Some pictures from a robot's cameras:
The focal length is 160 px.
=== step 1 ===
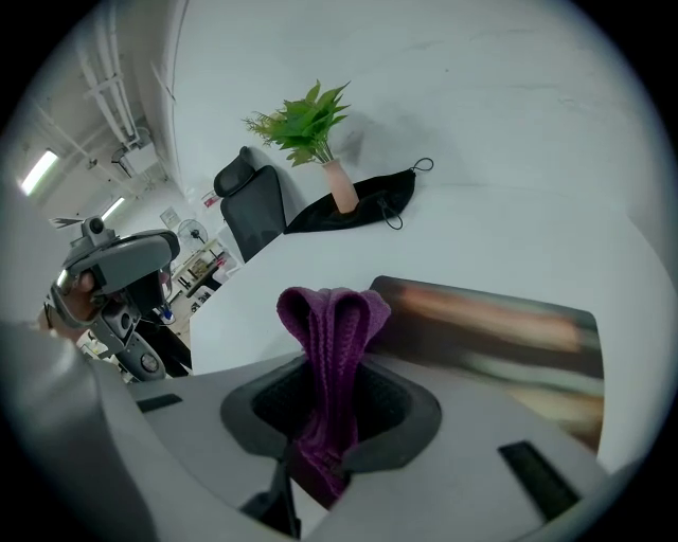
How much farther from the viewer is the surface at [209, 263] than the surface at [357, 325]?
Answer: It's 357.9 centimeters farther away.
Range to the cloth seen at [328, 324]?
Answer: It's 8.7 centimeters away.
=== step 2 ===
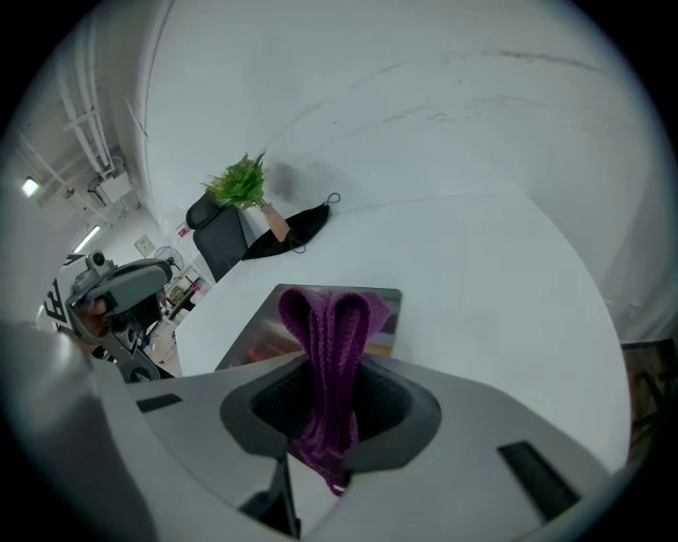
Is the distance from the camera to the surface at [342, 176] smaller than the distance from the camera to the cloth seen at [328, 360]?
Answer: No
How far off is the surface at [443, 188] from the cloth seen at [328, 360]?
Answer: I get 43.0 centimeters.
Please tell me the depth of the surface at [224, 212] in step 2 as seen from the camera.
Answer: Around 73.7 centimeters.
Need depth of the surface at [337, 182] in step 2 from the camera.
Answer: Close to 43.9 centimeters.
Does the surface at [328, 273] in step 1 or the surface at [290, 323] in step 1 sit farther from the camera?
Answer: the surface at [328, 273] in step 1
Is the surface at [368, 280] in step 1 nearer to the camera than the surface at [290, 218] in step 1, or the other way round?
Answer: The surface at [368, 280] in step 1.
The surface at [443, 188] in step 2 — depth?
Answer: Estimated at 32.0 centimeters.
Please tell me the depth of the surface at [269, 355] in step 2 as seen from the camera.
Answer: Around 18.9 centimeters.
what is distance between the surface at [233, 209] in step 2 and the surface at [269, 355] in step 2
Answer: About 82.0 centimeters.
